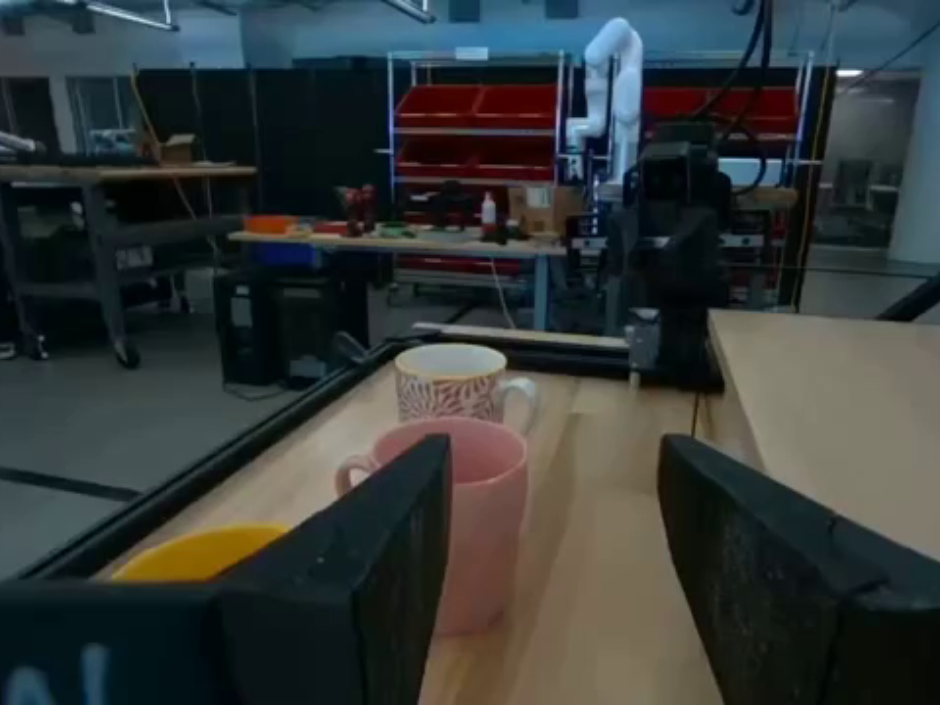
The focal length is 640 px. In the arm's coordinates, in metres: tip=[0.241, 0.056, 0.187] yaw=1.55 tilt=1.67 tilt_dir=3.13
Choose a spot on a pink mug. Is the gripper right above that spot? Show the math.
Pink mug: pixel (488, 447)
Going straight down, the gripper lands: below the picture
Error right in the picture ≈ -0.019 m
Error up in the picture ≈ 0.263 m
Picture right, in the arm's axes = (cos(yaw), sin(yaw)) = (cos(1.55), sin(1.55)) = (0.021, 1.000)
Picture up, in the arm's axes = (-sin(yaw), cos(yaw)) = (-1.000, 0.021)
Move = error right × picture right + error up × picture up = -0.019 × (0.021, 1.000) + 0.263 × (-1.000, 0.021) = (-0.263, -0.013) m
Target = tip + move = (0.241, 0.056) + (-0.263, -0.013) = (-0.022, 0.043) m
Distance to move = √((-0.263)² + (-0.013)²) = 0.263 m
Lined up (within 0.02 m)? 0.263 ≥ 0.02, so no
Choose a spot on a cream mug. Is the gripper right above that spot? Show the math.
Cream mug: pixel (449, 373)
Going straight down, the gripper lands: below the picture
Error right in the picture ≈ -0.051 m
Error up in the picture ≈ 0.345 m
Picture right, in the arm's axes = (cos(yaw), sin(yaw)) = (cos(1.55), sin(1.55)) = (0.021, 1.000)
Picture up, in the arm's axes = (-sin(yaw), cos(yaw)) = (-1.000, 0.021)
Move = error right × picture right + error up × picture up = -0.051 × (0.021, 1.000) + 0.345 × (-1.000, 0.021) = (-0.346, -0.044) m
Target = tip + move = (0.241, 0.056) + (-0.346, -0.044) = (-0.105, 0.012) m
Distance to move = √((-0.346)² + (-0.044)²) = 0.349 m
Lined up (within 0.02 m)? 0.349 ≥ 0.02, so no
